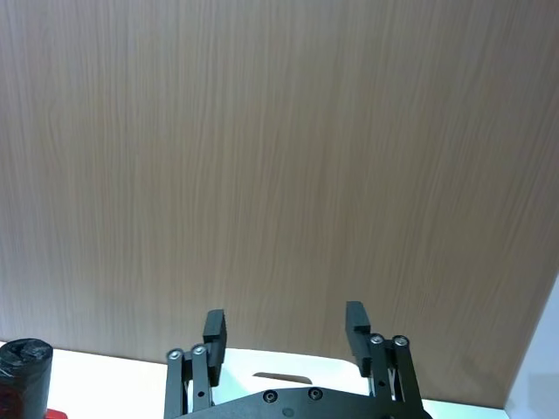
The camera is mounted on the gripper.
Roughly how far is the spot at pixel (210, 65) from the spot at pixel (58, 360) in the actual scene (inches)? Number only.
19.2

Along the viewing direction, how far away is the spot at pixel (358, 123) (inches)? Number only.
16.3

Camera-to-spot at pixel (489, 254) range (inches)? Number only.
17.8

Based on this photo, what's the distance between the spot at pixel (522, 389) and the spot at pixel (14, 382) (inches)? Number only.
24.3

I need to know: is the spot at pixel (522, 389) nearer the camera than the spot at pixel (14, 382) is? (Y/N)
N.

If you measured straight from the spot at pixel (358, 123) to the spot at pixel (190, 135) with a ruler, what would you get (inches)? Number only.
8.2

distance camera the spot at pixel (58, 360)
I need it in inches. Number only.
20.4

